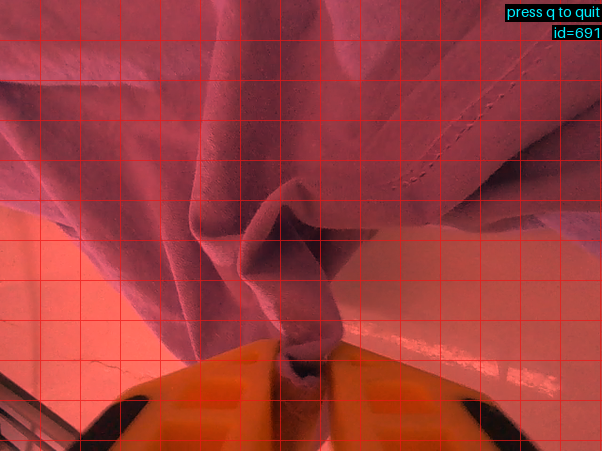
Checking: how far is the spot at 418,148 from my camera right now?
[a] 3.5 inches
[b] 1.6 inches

a

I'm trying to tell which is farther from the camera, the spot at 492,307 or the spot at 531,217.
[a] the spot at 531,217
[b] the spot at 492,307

b

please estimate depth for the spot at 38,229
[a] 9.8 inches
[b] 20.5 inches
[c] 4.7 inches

a

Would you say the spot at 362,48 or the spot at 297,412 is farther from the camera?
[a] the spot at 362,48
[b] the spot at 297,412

a

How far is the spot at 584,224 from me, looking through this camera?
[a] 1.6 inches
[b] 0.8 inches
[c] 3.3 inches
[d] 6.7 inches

c

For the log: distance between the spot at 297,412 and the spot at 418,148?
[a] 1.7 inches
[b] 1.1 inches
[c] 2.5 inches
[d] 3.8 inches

c

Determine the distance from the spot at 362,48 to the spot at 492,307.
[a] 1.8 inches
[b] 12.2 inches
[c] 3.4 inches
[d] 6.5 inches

c

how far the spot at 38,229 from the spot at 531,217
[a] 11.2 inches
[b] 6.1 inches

a

